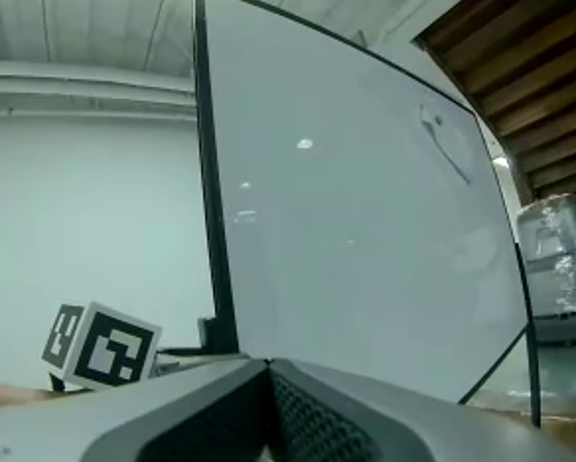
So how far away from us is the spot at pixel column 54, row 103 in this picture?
1.672 metres
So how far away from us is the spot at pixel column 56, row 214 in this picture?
1.632 metres
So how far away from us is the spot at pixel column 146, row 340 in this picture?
0.213 metres
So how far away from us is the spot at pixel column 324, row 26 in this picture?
1.834 metres
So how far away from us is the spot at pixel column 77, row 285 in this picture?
1.622 metres
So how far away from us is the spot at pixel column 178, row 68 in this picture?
1.982 metres
